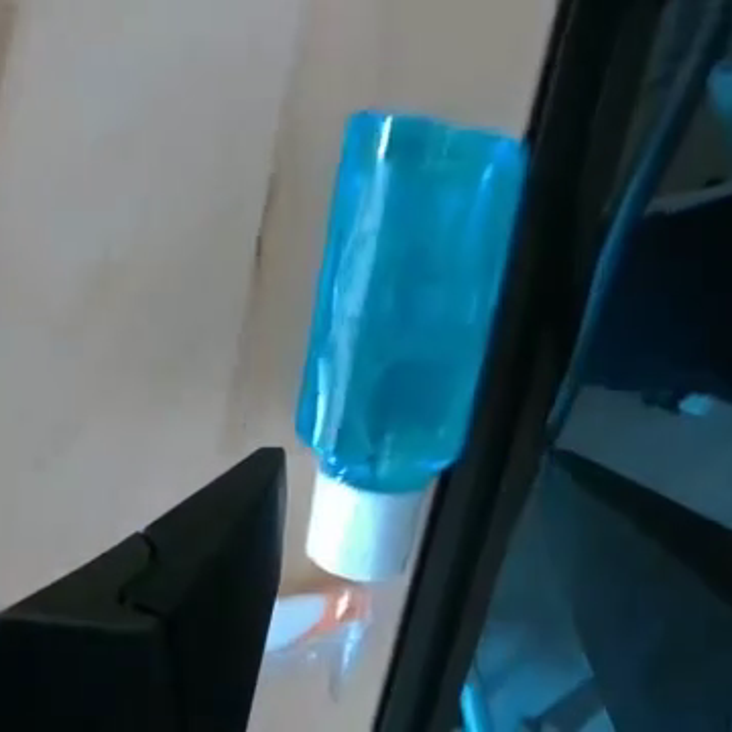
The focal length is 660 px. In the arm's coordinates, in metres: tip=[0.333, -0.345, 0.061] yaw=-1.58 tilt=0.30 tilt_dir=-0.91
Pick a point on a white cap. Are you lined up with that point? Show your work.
White cap: at (364, 525)
Going straight down, the gripper lands at: (375, 452)
Error right in the picture ~ 0.000 m
Error up in the picture ~ -0.018 m
Picture right, in the arm's axes = (cos(yaw), sin(yaw)) = (cos(-1.58), sin(-1.58)) = (-0.009, -1.000)
Picture up, in the arm's axes = (-sin(yaw), cos(yaw)) = (1.000, -0.009)
Move = error right * picture right + error up * picture up = 0.000 * (-0.009, -1.000) + (-0.018) * (1.000, -0.009) = (-0.018, 0.000) m
New position = tip + move = (0.333, -0.345) + (-0.018, 0.000) = (0.315, -0.345) m
Distance to move = sqrt((-0.018)**2 + 0.000**2) = 0.018 m
Lined up (within 0.02 m)? 0.018 < 0.02, so yes
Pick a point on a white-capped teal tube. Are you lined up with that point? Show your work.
White-capped teal tube: at (432, 173)
Going straight down, the gripper lands at: (375, 452)
Error right in the picture ~ 0.011 m
Error up in the picture ~ 0.052 m
Picture right, in the arm's axes = (cos(yaw), sin(yaw)) = (cos(-1.58), sin(-1.58)) = (-0.009, -1.000)
Picture up, in the arm's axes = (-sin(yaw), cos(yaw)) = (1.000, -0.009)
Move = error right * picture right + error up * picture up = 0.011 * (-0.009, -1.000) + 0.052 * (1.000, -0.009) = (0.052, -0.011) m
New position = tip + move = (0.333, -0.345) + (0.052, -0.011) = (0.385, -0.356) m
Distance to move = sqrt(0.052**2 + (-0.011)**2) = 0.053 m
Lined up (within 0.02 m)? 0.053 >= 0.02, so no
